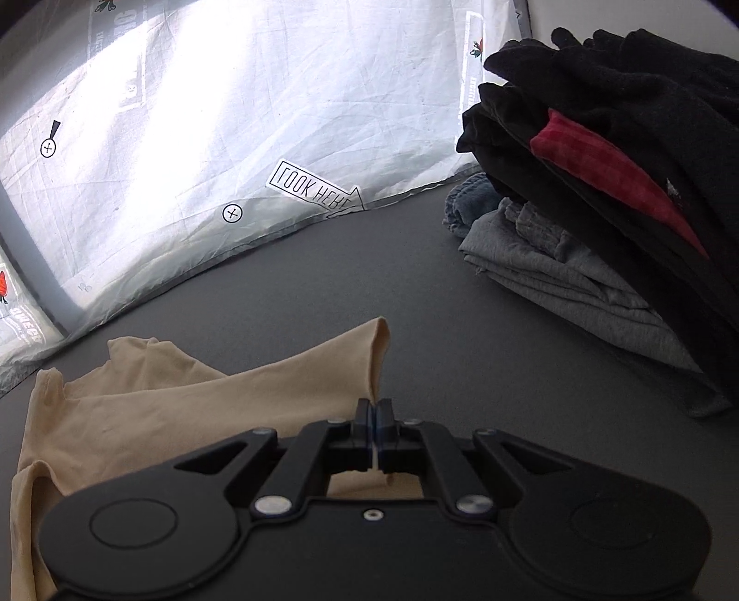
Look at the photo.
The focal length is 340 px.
Q: Which one is deeper in the image, the white printed sheet at pixel x=230, y=115 or point x=372, y=127?
A: Point x=372, y=127.
Q: Which one is deeper in the image, point x=212, y=76 or point x=610, y=71?
A: Point x=212, y=76.
Q: Which one is deeper in the image, point x=558, y=199 or point x=343, y=125?
A: Point x=343, y=125.
